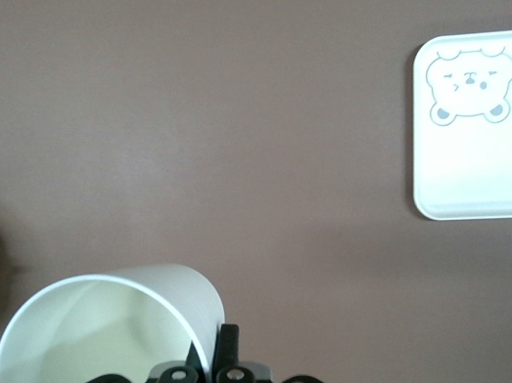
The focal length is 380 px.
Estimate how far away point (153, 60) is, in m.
0.498
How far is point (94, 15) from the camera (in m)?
0.499
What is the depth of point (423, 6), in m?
0.456
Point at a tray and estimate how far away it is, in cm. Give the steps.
Location: (482, 187)
Edge pixels: (481, 33), (481, 218)
Size in the image = 218 - 33 = 185 px
Physical size ≈ 22.3 cm
Distance = focal length × physical size / size in the image = 380 × 22.3 / 185 = 45.8 cm
